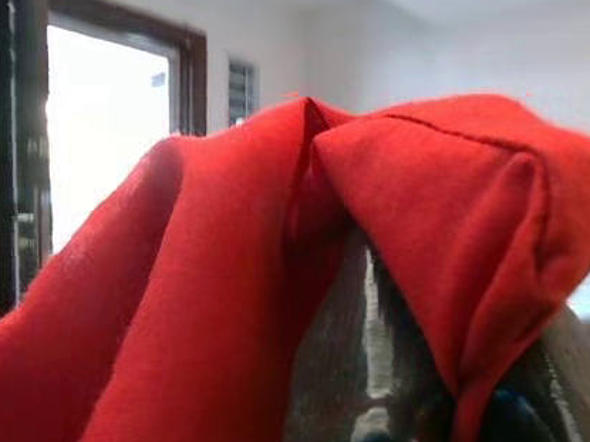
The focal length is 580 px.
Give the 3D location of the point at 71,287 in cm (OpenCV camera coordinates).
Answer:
(-3.4, 1.0, 8.9)

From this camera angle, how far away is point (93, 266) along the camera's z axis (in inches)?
3.51

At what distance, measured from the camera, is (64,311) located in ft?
0.294

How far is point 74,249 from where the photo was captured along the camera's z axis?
0.297ft

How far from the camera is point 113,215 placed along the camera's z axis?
8.9 cm

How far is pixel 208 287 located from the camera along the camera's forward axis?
0.249ft

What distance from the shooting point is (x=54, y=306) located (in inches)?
3.54

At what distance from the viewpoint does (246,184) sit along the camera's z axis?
0.082 meters

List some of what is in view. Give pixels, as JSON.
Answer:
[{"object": "window", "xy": [103, 128]}]

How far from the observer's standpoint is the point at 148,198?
89 mm

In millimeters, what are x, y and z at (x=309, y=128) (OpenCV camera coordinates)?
(2, -14, 91)
